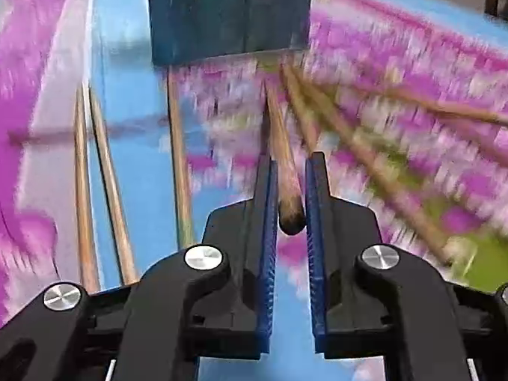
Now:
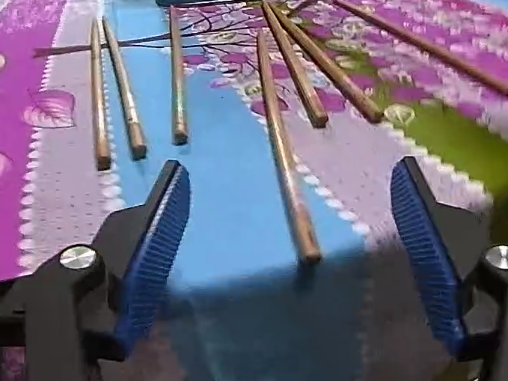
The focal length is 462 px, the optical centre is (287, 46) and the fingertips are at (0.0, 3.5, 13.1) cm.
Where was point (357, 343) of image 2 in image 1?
out of view
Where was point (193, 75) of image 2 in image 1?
[199, 190]
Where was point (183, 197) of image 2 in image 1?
out of view
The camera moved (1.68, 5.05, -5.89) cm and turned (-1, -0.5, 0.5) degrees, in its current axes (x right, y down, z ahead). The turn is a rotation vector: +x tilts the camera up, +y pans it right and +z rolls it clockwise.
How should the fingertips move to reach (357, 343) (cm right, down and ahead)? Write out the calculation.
In image 1: out of view, so can't triangulate
Depth by eye ≈ 14.7 cm
Right of the camera ≈ 2.6 cm
Down from the camera ≈ 11.2 cm
Offset = (right, down, depth) − fingertips = (2.6, 11.2, 14.7) − (0.0, 3.5, 13.1) = (2.6, 7.7, 1.6) cm
Between the fingers? no
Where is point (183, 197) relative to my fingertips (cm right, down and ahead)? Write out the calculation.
In image 1: out of view, so can't triangulate
Depth by eye ≈ 11.3 cm
Right of the camera ≈ -2.7 cm
Down from the camera ≈ 3.9 cm
Offset = (right, down, depth) − fingertips = (-2.7, 3.9, 11.3) − (0.0, 3.5, 13.1) = (-2.7, 0.4, -1.8) cm
Between the fingers? maybe
